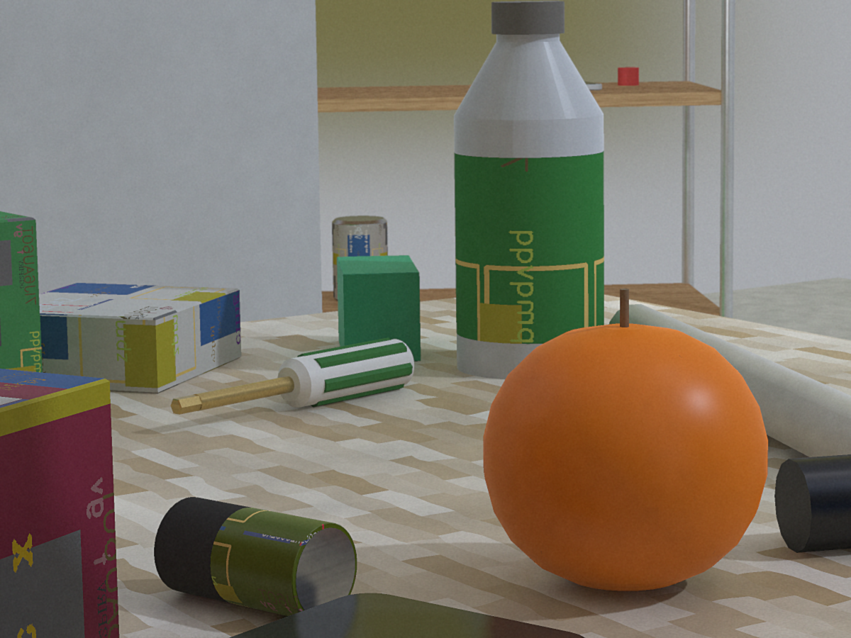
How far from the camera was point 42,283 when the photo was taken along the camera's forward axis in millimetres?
1285

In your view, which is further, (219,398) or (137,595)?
(219,398)

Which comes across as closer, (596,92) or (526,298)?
(526,298)

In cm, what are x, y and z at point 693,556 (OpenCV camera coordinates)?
(7.0, 6.2, 57.3)

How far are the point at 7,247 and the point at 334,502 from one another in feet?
0.664

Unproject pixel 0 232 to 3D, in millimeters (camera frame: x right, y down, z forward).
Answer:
(-160, -33, 827)

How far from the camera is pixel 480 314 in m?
0.903

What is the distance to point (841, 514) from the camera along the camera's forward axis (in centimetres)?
62.0

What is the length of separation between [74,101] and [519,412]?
0.757 m

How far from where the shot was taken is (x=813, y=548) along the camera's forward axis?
626mm

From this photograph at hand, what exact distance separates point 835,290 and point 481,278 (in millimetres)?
6108

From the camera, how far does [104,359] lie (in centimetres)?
88.5

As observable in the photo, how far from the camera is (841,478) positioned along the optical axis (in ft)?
2.045

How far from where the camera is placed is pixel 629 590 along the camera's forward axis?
586 mm

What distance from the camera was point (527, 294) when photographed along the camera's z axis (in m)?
0.893

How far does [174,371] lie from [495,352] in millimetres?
131

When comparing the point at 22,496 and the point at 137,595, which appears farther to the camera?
the point at 137,595
